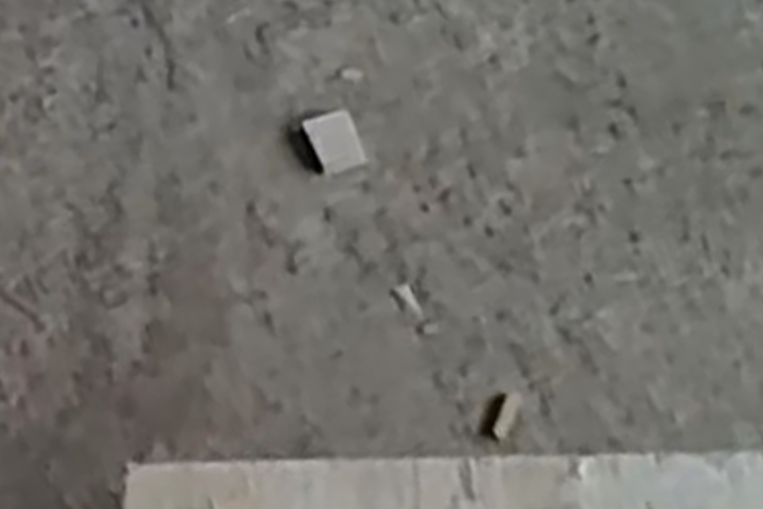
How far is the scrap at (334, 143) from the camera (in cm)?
160.6
